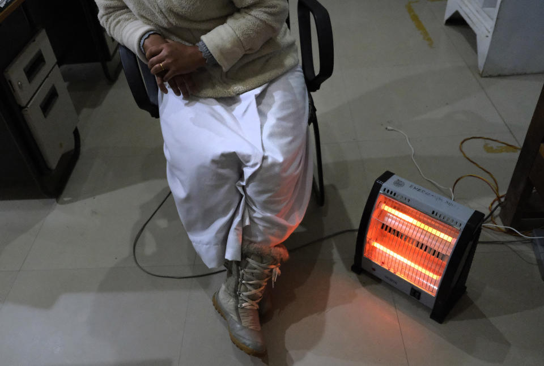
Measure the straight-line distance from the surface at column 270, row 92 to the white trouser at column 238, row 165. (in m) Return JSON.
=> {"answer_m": 0.25}
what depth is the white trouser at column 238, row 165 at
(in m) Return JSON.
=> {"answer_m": 1.83}
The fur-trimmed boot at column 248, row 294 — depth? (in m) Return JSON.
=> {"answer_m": 1.95}
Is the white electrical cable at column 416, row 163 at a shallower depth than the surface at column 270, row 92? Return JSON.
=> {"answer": false}
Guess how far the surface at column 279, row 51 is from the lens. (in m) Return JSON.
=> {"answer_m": 2.00}
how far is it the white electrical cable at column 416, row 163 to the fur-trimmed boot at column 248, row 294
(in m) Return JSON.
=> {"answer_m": 0.91}
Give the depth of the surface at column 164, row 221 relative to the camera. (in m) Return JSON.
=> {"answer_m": 2.40}
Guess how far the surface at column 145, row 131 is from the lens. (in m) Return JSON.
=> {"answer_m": 2.85}
